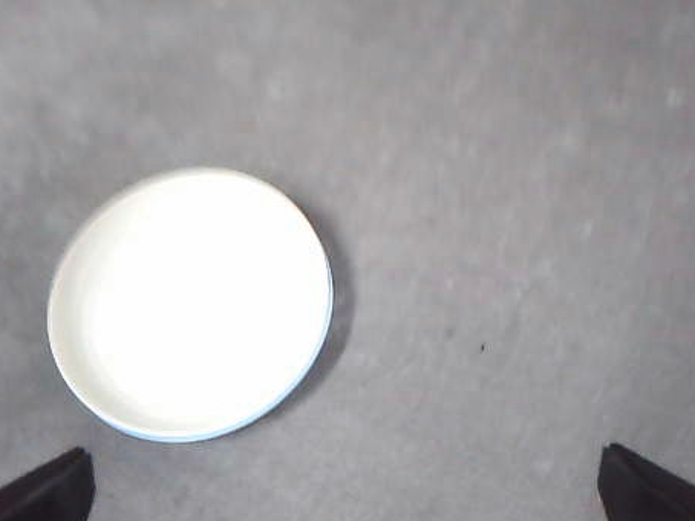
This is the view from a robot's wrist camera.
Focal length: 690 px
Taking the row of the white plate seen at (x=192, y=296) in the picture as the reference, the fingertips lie below it.
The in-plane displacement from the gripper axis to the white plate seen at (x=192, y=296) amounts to 114 millimetres left and 108 millimetres down.
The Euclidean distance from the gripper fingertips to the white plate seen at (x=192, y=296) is 405 millimetres.
